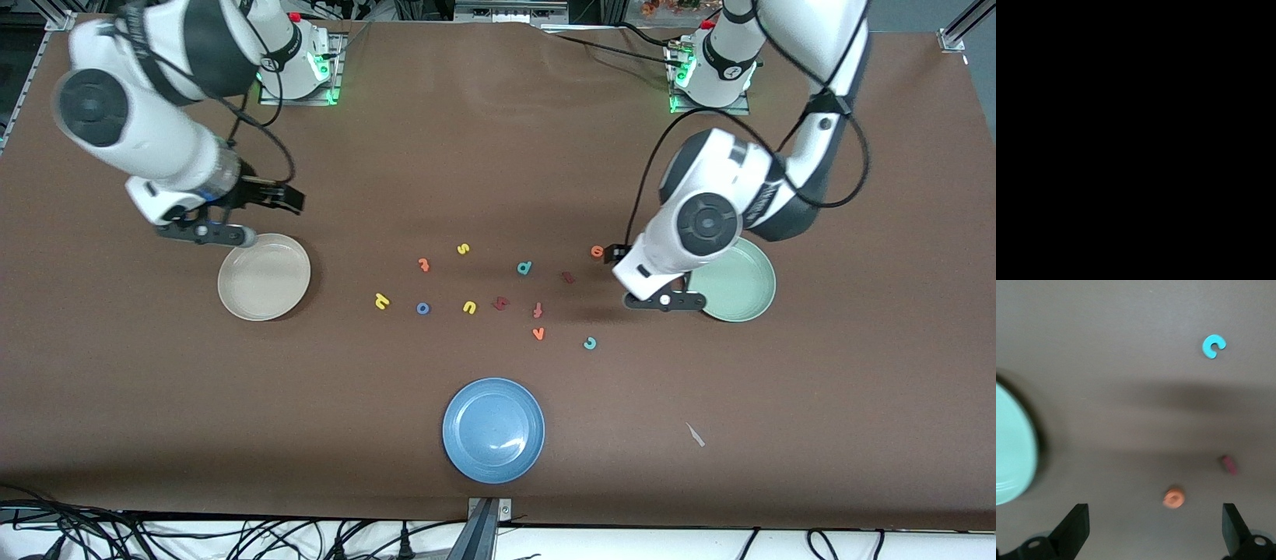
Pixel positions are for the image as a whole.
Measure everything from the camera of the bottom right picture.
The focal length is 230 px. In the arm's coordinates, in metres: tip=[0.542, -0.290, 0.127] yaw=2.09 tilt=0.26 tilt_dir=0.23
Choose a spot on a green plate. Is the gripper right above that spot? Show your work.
Green plate: pixel (1002, 449)
Spot straight below the gripper: (1169, 435)
Gap right in the image ≈ -0.228 m
Gap up in the image ≈ -0.017 m
Image right, in the arm's axes = (cos(yaw), sin(yaw)) = (cos(2.09), sin(2.09)) = (-0.496, 0.868)
Image up, in the arm's axes = (-sin(yaw), cos(yaw)) = (-0.868, -0.496)
Move = gap right × image right + gap up × image up = -0.228 × (-0.496, 0.868) + (-0.017) × (-0.868, -0.496) = (0.128, -0.189) m
New position = tip + move = (0.542, -0.290) + (0.128, -0.189) = (0.670, -0.479) m
Length of the move = √(0.128² + (-0.189)²) = 0.228 m
Lined up (within 0.02 m)? 0.228 ≥ 0.02, so no
